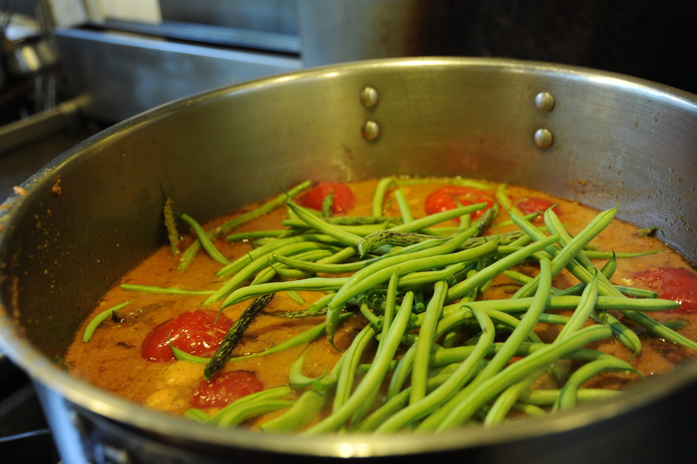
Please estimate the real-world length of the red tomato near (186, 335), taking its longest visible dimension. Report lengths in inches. 2 inches.
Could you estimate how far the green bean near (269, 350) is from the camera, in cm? 51 centimetres.
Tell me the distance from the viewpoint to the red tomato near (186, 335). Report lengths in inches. 21 inches.
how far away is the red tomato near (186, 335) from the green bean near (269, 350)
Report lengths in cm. 5 centimetres.
